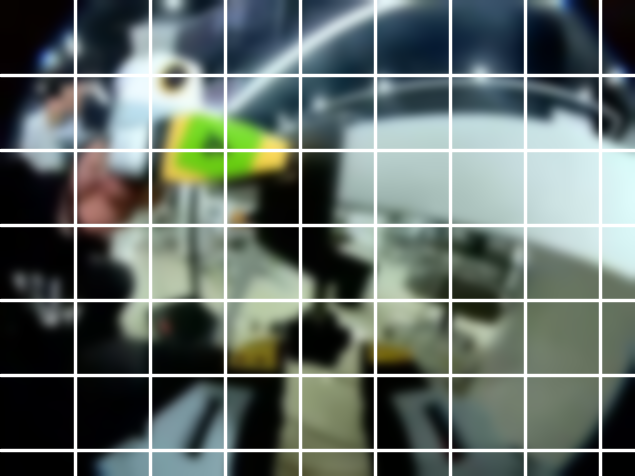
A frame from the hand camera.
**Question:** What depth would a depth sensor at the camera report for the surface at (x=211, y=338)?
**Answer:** Estimated at 74.2 cm.

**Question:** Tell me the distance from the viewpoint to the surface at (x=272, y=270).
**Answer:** That's 189.1 cm.

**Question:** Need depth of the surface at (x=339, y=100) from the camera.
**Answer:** 347.1 cm, roughly.

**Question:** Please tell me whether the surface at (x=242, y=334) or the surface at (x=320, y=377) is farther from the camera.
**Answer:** The surface at (x=242, y=334) is further away.

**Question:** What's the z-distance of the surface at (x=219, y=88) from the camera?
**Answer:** The camera is 57.1 cm from the surface at (x=219, y=88).

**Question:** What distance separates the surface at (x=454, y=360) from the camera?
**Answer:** That's 84.3 cm.

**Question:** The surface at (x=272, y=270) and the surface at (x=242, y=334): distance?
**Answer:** 97.6 cm

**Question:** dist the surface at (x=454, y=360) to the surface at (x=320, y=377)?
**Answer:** approx 73.2 cm

